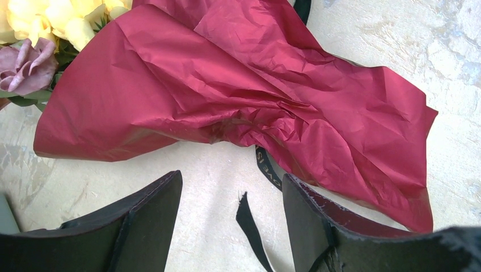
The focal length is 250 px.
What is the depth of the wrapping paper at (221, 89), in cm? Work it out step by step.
Physical size ≈ 31.7 cm
Edge pixels: (74, 60), (428, 131)
Size in the image = √((428 - 74)² + (131 - 60)²) = 361 px
Depth = focal length × physical size / size in the image = 250 × 31.7 / 361 = 22.0 cm
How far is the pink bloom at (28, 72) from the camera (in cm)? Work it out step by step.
Physical size ≈ 4.6 cm
Edge pixels: (28, 39), (28, 93)
Size in the image = 93 - 39 = 54 px
Depth = focal length × physical size / size in the image = 250 × 4.6 / 54 = 21.3 cm
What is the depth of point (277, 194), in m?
0.27
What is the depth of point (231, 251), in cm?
27.8
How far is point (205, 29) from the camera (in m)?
0.24
